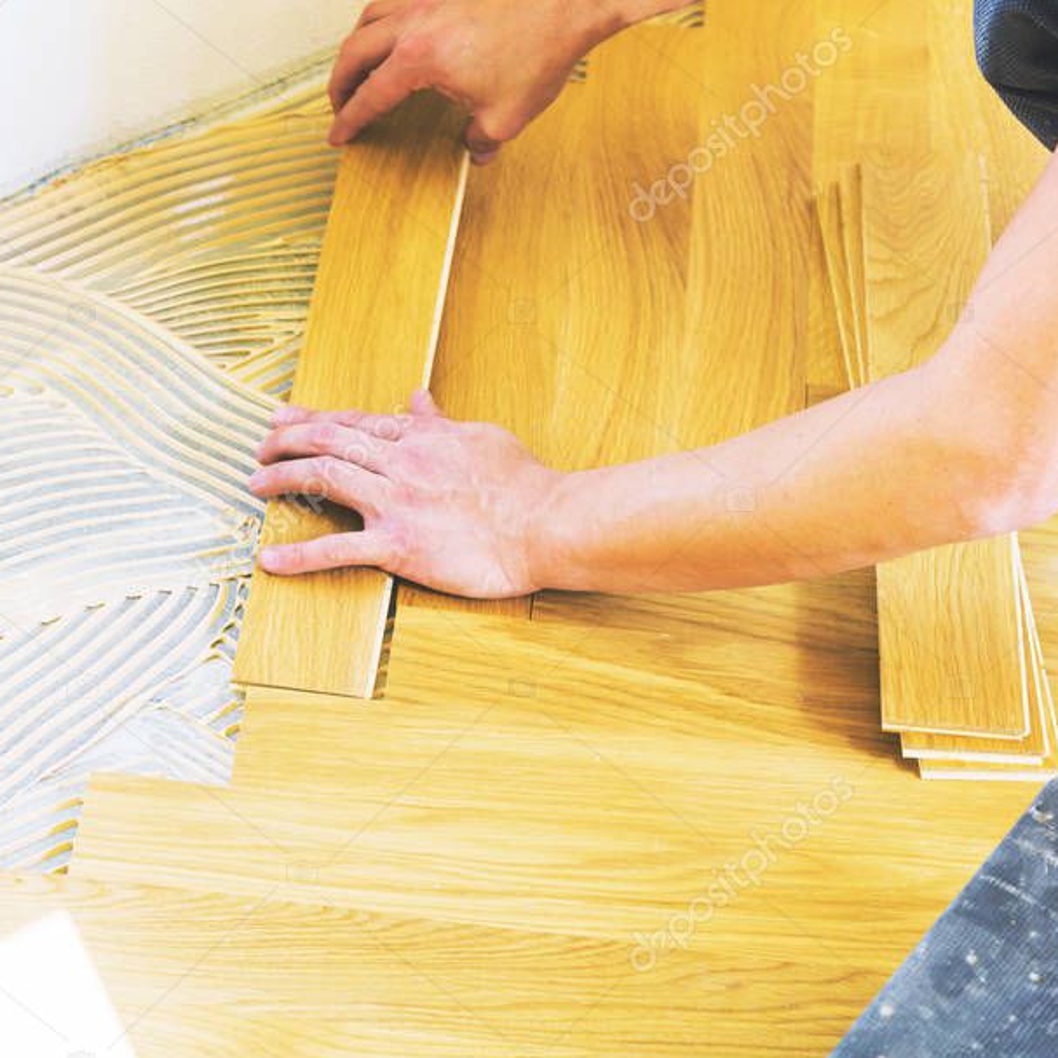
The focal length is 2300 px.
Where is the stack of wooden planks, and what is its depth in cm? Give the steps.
Pixel: (956, 584)
Edges: (886, 157), (982, 778)
Span in pixels = √((982 − 886)² + (778 − 157)²) = 628 px
Actual span ≈ 35.6 cm
Distance from the camera = focal length × actual span / span in pixels = 2300 × 35.6 / 628 = 130.4 cm
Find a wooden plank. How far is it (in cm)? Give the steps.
Pixel: (368, 377)
Edges: (298, 687), (426, 93)
Span in pixels = √((426 − 298)² + (687 − 93)²) = 608 px
Actual span ≈ 37.4 cm
Distance from the camera = focal length × actual span / span in pixels = 2300 × 37.4 / 608 = 141.5 cm
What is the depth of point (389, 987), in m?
1.175
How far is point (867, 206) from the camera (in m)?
1.473
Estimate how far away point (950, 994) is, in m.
0.984
